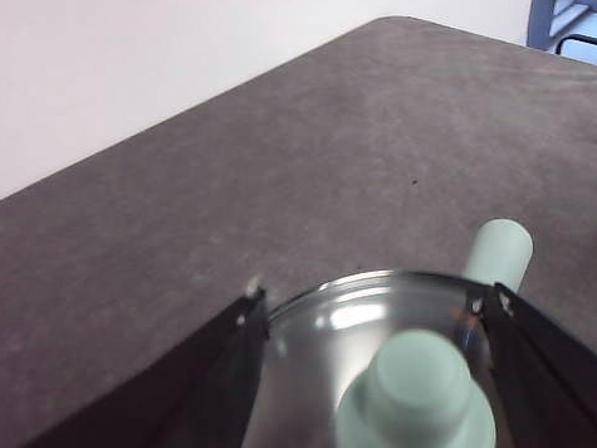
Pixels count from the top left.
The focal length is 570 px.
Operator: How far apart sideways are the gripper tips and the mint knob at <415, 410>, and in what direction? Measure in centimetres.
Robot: 1.1 cm right
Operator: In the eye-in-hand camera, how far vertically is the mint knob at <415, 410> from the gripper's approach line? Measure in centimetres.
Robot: 4.8 cm down
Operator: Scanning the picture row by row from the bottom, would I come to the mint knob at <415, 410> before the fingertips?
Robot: Yes
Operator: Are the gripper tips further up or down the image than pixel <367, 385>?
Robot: Up
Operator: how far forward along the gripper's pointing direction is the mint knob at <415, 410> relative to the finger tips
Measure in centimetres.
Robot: Approximately 1.1 cm
